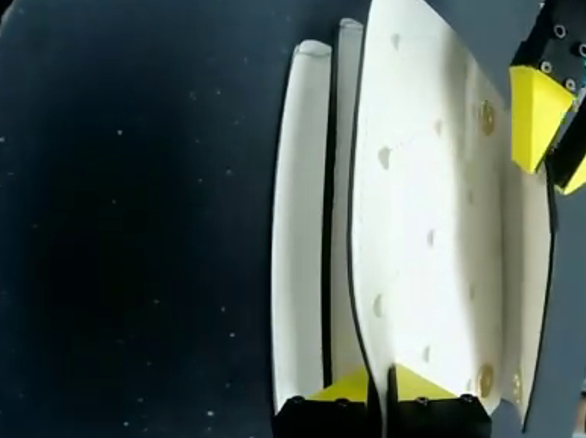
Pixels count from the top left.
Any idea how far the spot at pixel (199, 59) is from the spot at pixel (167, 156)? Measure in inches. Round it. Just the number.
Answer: 2
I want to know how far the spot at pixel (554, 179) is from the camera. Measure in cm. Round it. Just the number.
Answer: 10
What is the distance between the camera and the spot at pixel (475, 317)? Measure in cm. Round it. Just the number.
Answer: 14
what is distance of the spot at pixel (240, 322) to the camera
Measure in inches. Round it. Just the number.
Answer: 5
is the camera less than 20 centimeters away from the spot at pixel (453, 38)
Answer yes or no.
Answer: Yes.
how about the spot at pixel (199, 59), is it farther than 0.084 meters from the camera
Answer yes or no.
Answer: Yes.
